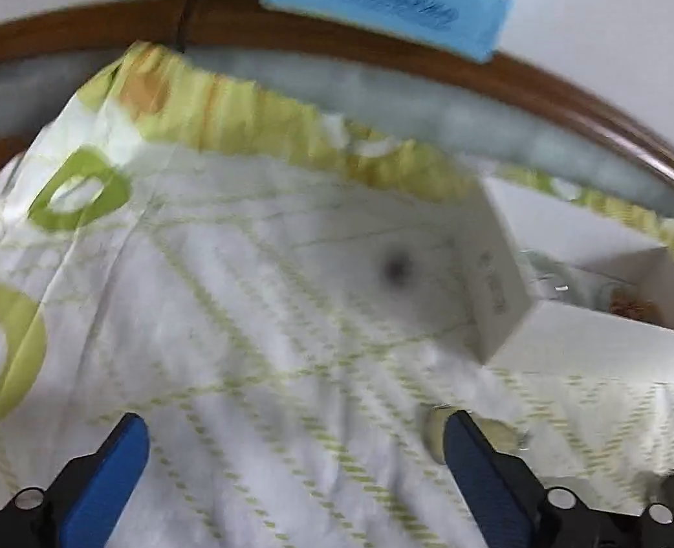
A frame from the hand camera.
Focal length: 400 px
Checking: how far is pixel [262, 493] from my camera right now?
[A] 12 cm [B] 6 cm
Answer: [A] 12 cm
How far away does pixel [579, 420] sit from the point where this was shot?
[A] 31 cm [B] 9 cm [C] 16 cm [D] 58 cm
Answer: [C] 16 cm
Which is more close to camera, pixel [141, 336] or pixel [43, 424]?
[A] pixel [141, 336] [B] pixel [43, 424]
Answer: [B] pixel [43, 424]
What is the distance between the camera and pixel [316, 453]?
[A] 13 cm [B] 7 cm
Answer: [A] 13 cm
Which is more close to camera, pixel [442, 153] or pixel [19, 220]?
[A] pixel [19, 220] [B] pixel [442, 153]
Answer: [A] pixel [19, 220]
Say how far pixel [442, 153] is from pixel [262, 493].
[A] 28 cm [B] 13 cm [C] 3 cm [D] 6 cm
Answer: [A] 28 cm
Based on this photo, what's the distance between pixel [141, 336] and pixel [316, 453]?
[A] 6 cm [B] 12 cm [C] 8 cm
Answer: [C] 8 cm
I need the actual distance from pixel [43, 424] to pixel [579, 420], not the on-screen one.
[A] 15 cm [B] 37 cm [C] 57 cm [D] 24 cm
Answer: [D] 24 cm
